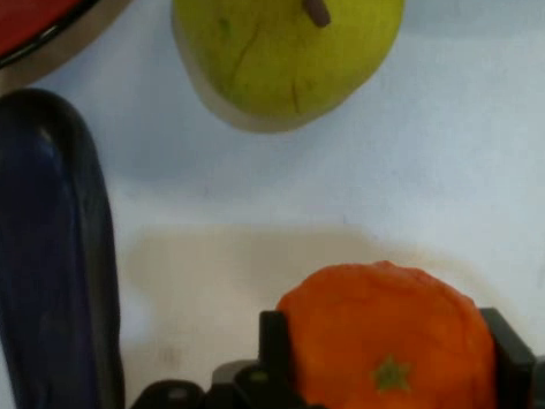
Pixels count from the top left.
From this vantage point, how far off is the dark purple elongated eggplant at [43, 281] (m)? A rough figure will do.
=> Approximately 0.24 m
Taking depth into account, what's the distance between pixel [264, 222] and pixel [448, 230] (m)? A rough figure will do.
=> Approximately 0.07 m
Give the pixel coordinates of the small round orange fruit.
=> [390, 355]
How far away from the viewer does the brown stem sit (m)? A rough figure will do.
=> Approximately 0.19 m
